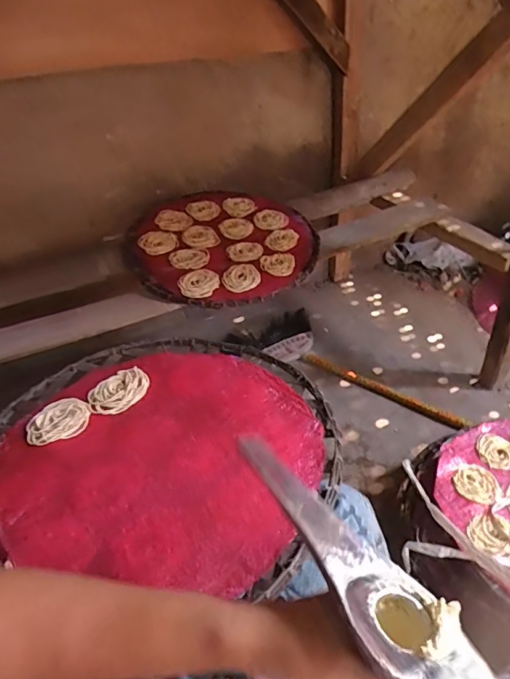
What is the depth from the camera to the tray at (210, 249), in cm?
98.7
